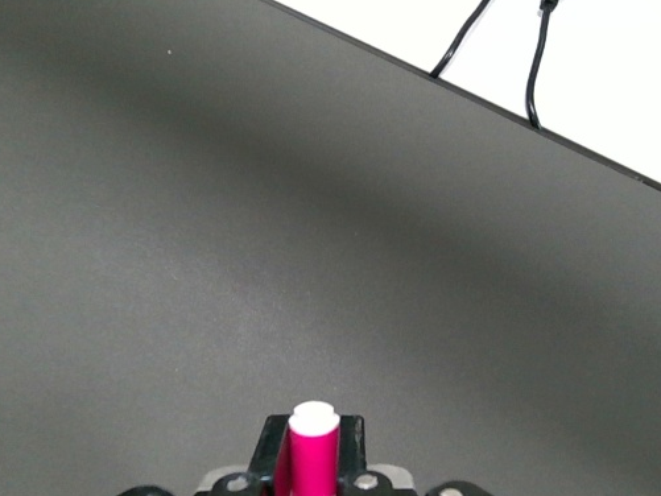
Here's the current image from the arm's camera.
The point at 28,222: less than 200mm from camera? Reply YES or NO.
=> NO.
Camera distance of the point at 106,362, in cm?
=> About 28.7cm.
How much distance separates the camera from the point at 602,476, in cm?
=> About 28.9cm.
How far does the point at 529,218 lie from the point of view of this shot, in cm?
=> About 34.5cm.
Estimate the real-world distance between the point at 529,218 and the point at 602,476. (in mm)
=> About 168mm.
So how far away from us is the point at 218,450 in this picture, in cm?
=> About 27.6cm.
